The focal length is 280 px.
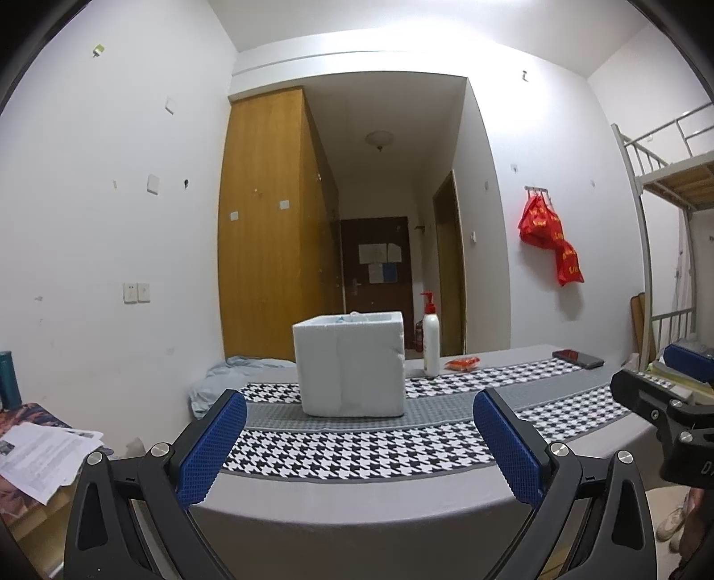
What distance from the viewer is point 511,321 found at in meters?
1.48

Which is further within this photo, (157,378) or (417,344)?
(417,344)

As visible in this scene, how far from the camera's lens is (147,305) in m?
0.97

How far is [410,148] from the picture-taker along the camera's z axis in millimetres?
2681

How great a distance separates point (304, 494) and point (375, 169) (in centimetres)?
373.0

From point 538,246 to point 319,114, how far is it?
205.0 centimetres

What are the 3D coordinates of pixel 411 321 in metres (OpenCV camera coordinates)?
(0.800, 0.163, 4.114)

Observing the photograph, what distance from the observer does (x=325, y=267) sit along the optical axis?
8.250 ft

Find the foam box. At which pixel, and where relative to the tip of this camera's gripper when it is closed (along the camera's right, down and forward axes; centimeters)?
(353, 368), offset (-0.9, 5.7, 29.5)

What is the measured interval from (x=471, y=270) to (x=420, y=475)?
82.33 inches

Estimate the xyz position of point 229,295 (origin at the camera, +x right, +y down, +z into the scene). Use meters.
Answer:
(-0.837, -0.095, 1.642)

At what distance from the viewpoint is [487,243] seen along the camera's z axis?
174.0cm

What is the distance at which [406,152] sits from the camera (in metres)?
2.80

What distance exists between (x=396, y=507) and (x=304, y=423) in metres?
0.24

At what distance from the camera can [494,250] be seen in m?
1.64

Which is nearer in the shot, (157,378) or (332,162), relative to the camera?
(157,378)

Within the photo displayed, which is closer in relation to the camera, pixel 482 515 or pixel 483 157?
pixel 482 515

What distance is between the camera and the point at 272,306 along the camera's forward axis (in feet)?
5.36
